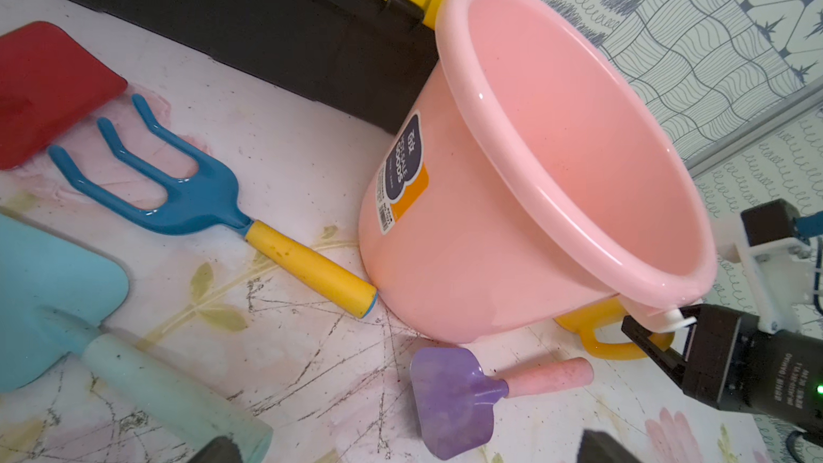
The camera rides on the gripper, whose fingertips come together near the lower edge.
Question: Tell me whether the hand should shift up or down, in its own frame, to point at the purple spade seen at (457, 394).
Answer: Down

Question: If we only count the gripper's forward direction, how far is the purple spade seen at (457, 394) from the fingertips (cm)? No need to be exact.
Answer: 15 centimetres

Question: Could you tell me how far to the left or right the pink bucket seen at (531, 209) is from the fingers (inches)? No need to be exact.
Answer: Right by 2 inches

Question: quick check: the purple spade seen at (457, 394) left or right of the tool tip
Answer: Right

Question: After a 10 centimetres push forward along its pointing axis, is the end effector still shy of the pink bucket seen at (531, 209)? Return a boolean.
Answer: False

